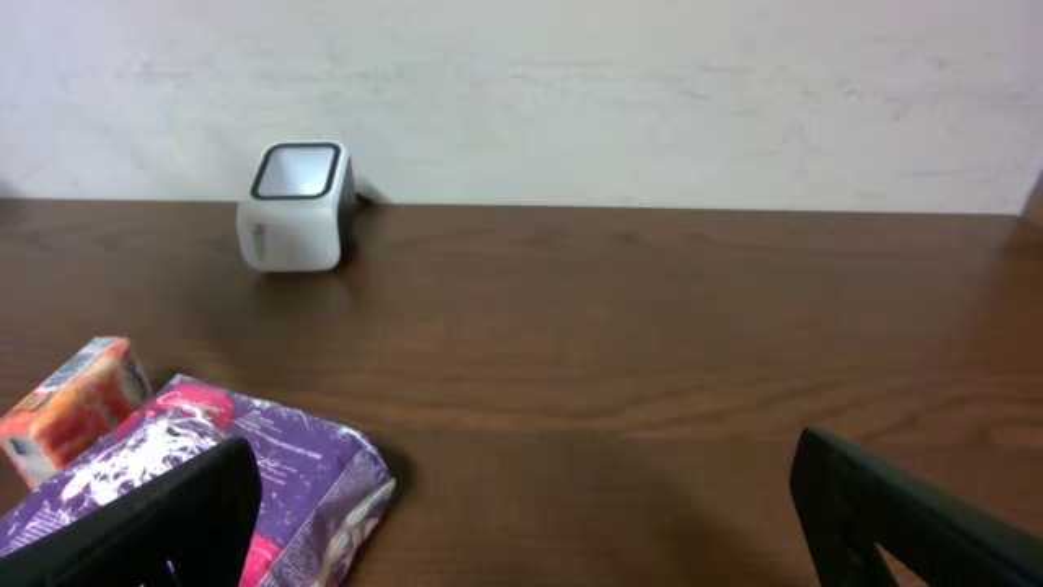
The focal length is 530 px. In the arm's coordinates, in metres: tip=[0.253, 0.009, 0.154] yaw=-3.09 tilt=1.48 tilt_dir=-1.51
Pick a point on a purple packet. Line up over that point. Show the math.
Purple packet: at (328, 483)
Where the gripper would land: below the image
Offset right in the image ≈ -0.081 m
Offset up in the image ≈ 0.085 m
Image right, in the arm's axes = (cos(yaw), sin(yaw)) = (cos(-3.09), sin(-3.09)) = (-0.999, -0.052)
Image up, in the arm's axes = (-sin(yaw), cos(yaw)) = (0.052, -0.999)
Move = offset right × image right + offset up × image up = -0.081 × (-0.999, -0.052) + 0.085 × (0.052, -0.999) = (0.085, -0.081) m
New position = tip + move = (0.253, 0.009) + (0.085, -0.081) = (0.338, -0.072) m
Length of the move = √(0.085² + (-0.081)²) = 0.117 m
Already lined up (within 0.02 m)? 0.117 ≥ 0.02, so no
